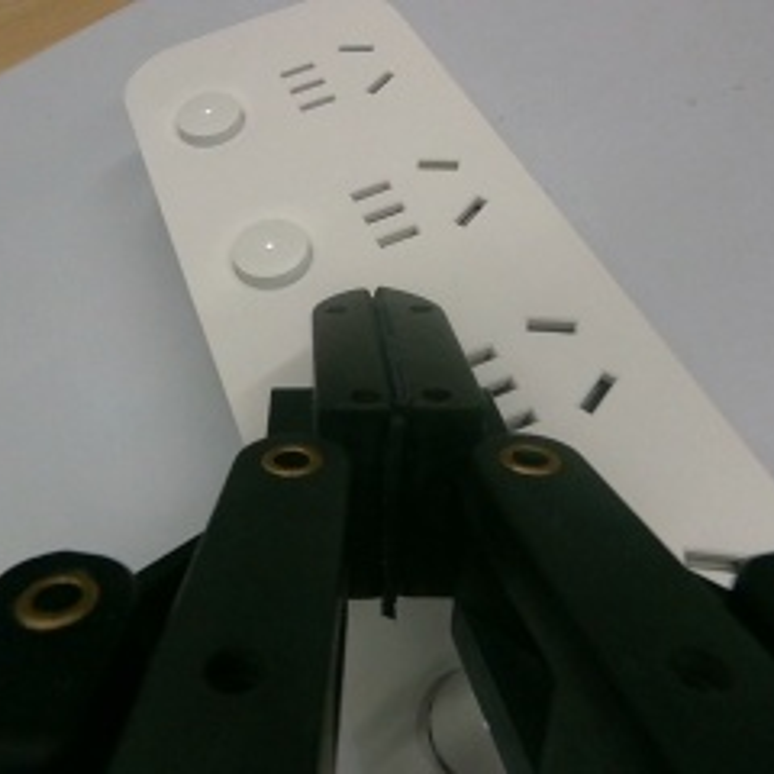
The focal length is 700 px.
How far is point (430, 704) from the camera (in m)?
0.08
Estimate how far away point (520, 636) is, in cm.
6.6
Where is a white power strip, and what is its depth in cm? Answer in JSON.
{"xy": [343, 185], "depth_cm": 13.9}
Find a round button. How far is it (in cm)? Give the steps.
Pixel: (272, 249)
Edge pixels: (245, 281), (298, 228)
Span in the image = √((298 - 245)² + (281 - 228)²) = 75 px
Real span ≈ 1.5 cm
Distance from the camera = focal length · real span / span in the image = 700 · 1.5 / 75 = 14.0 cm
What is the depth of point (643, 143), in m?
0.18
